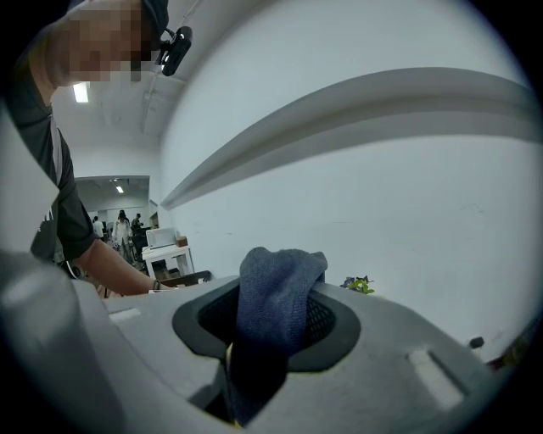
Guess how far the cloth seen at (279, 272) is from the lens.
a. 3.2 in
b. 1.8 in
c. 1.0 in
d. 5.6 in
a
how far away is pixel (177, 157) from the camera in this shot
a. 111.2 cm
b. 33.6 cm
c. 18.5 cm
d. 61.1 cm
a
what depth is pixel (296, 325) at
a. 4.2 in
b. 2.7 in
b
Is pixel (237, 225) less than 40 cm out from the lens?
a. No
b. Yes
a
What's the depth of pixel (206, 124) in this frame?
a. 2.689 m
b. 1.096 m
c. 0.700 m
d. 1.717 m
c
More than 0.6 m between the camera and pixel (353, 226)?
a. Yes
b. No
b
